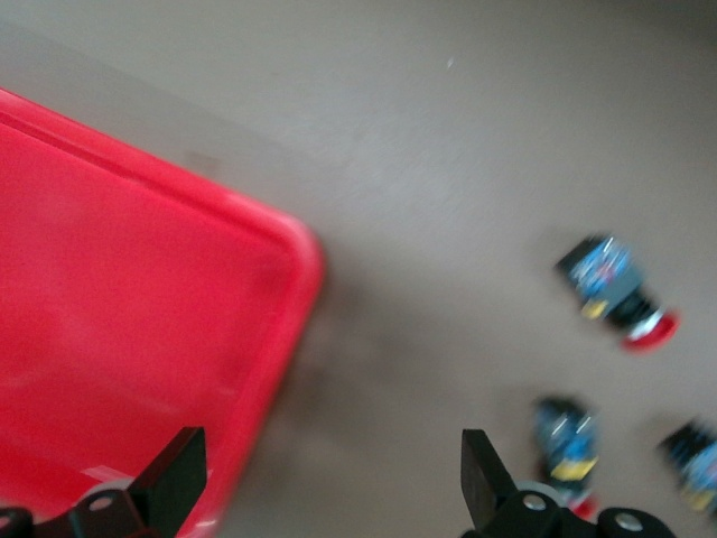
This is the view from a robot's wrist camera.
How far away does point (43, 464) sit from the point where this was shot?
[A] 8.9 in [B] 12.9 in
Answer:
[B] 12.9 in
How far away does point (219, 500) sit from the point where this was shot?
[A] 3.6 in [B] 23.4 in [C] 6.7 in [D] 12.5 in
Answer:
[D] 12.5 in
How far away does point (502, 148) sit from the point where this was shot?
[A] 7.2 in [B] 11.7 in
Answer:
[B] 11.7 in
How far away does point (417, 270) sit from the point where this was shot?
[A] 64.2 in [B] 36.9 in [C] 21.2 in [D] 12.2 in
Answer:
[D] 12.2 in
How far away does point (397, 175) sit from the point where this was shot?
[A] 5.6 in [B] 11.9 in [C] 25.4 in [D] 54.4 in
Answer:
[B] 11.9 in
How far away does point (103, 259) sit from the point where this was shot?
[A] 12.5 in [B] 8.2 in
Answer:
[A] 12.5 in
